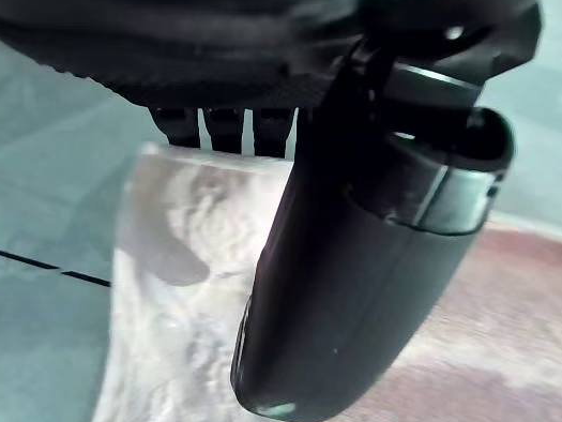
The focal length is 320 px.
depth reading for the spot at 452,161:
49 mm.
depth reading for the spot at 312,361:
69 mm.
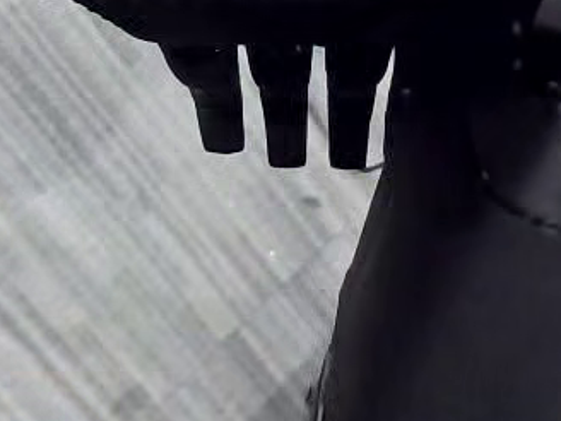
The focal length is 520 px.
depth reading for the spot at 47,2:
617 mm.
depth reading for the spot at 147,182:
631 mm.
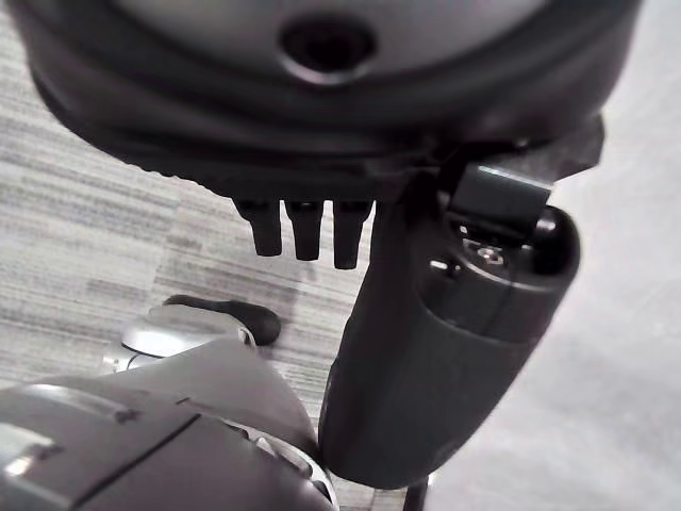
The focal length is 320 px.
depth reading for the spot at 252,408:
123 mm.
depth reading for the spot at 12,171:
499 mm.
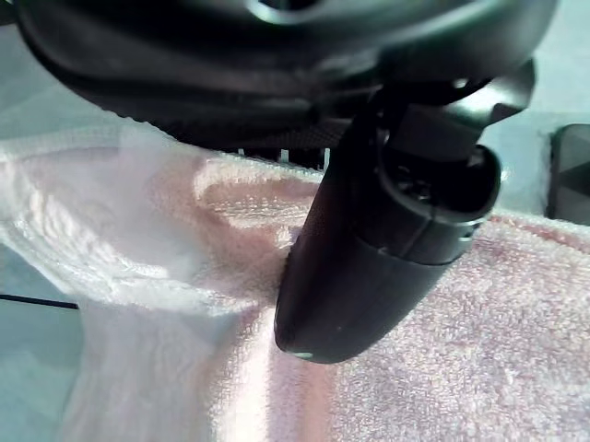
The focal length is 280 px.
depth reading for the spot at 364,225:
56 mm.
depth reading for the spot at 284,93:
48 mm.
